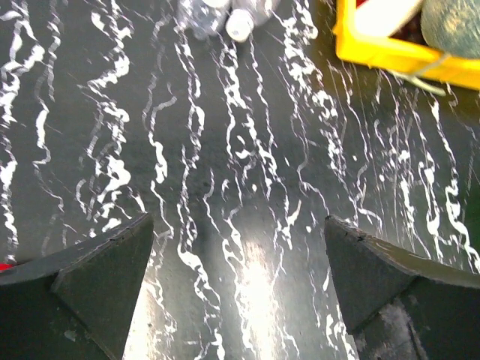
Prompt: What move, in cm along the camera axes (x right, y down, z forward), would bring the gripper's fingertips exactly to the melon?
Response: (24.6, -20.6, 18.7)

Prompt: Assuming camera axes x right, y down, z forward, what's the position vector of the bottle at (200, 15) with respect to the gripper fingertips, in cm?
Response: (-5.1, -23.7, 22.8)

